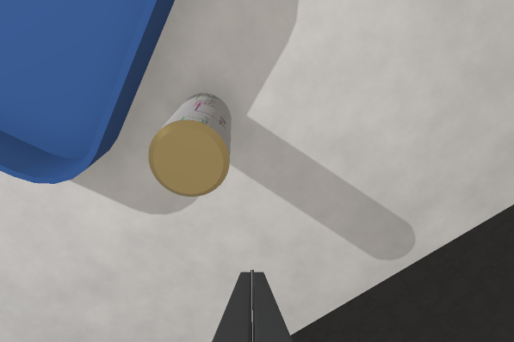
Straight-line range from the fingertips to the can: 4.1 in.
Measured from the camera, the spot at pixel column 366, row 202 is 14.6 in away.
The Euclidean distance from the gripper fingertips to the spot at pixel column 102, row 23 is 10.9 in.
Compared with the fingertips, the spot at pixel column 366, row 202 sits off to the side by 5.4 in right.
